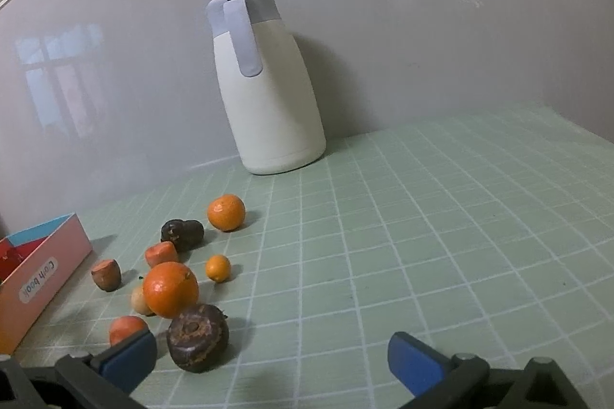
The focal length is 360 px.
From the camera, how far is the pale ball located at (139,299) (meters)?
Maybe 0.261 meters.

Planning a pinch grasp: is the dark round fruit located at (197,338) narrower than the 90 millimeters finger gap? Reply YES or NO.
YES.

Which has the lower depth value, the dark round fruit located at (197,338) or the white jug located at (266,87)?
The nearer one is the dark round fruit.

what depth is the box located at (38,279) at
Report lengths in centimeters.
Close to 32.9 centimeters.

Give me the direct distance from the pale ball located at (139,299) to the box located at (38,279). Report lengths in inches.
I'd say 6.6 inches.

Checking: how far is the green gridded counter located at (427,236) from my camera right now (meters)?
Its depth is about 0.258 meters.

